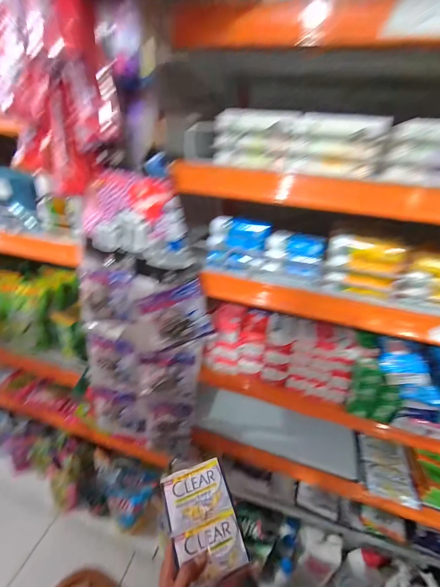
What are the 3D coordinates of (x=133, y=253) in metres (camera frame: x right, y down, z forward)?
(-0.123, -0.057, 0.368)

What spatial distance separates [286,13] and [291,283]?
30.4 centimetres

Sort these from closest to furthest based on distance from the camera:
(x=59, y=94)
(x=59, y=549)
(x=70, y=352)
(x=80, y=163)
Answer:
(x=59, y=94) → (x=80, y=163) → (x=70, y=352) → (x=59, y=549)

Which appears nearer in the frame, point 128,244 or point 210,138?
point 210,138

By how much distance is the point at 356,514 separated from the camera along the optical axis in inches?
23.23

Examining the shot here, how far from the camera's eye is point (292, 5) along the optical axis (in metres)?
0.26

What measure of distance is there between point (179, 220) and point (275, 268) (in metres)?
0.16

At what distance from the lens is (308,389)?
454mm

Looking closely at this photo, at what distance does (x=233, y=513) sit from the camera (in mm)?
371

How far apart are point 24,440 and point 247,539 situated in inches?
30.70

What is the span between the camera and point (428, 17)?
227mm

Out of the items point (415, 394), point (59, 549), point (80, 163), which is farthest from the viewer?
point (59, 549)

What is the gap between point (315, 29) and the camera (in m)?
0.27

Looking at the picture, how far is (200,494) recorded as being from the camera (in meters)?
0.38

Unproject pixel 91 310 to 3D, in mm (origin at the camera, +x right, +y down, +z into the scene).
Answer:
(-200, 26, 402)

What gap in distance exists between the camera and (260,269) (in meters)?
0.40

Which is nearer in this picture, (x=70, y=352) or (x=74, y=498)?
(x=70, y=352)

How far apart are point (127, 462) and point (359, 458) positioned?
66.5 cm

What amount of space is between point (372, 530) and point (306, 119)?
0.82 m

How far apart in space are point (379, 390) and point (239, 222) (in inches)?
13.04

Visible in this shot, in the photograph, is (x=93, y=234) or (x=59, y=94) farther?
(x=93, y=234)

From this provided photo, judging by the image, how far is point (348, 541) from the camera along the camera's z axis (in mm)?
641

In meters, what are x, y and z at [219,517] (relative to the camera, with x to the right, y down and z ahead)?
(0.000, 0.318, 0.368)
